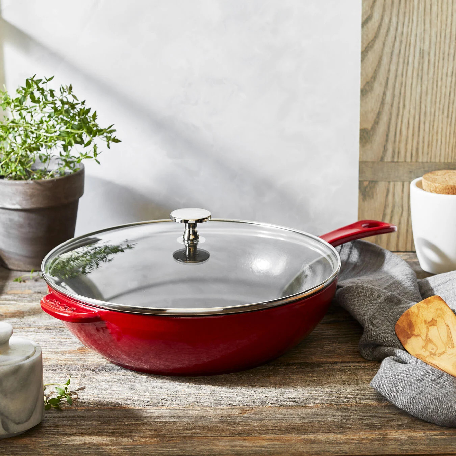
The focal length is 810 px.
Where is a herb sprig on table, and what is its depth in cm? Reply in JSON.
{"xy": [59, 395], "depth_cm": 76.8}
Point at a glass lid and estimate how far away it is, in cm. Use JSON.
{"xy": [192, 265], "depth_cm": 82.3}
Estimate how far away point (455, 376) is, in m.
0.769
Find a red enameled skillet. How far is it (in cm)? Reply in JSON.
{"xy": [194, 290], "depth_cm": 77.9}
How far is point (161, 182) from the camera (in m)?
1.172
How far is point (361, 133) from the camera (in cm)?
113.3
